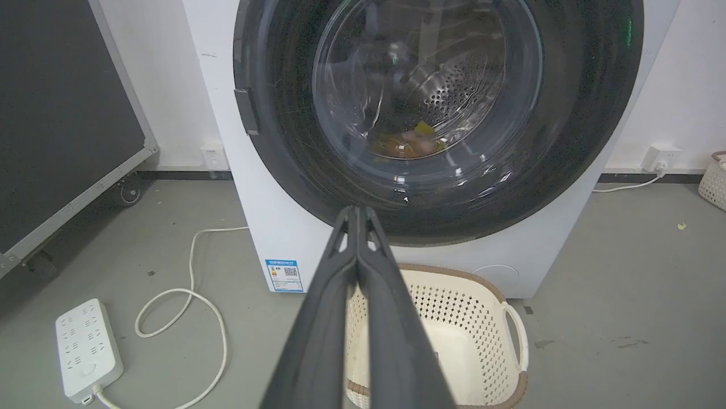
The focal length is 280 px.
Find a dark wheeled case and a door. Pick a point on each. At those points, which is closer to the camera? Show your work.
Dark wheeled case: at (63, 114), depth ≈ 72.1 cm
Door: at (573, 148), depth ≈ 36.6 cm
Comparison: 36.6 < 72.1
Closer to the camera: door
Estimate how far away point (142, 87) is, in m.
0.950
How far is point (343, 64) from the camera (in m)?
0.387
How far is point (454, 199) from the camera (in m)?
0.434
